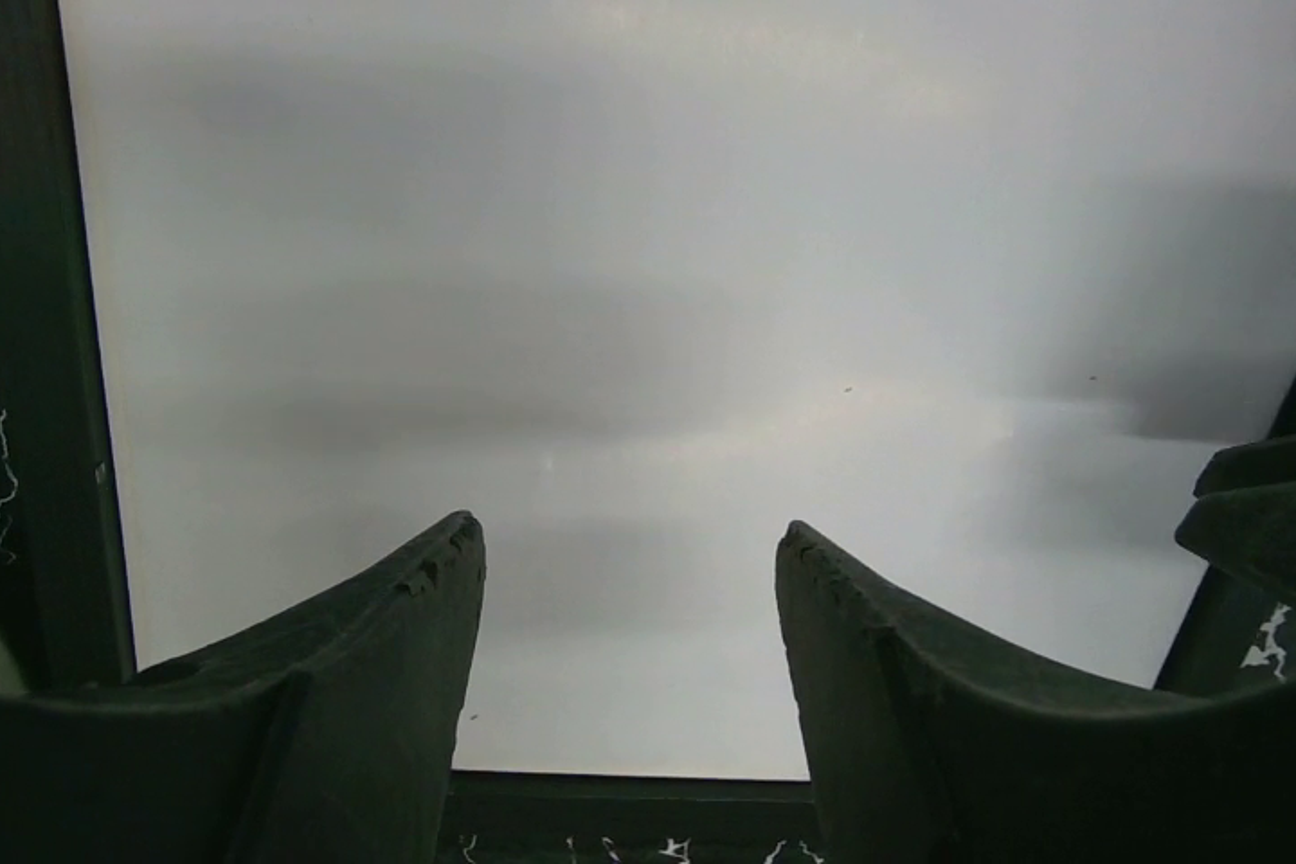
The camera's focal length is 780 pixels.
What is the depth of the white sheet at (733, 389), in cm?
20.1
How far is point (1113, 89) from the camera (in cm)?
17.8
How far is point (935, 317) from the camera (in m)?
0.20
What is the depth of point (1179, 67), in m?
0.18
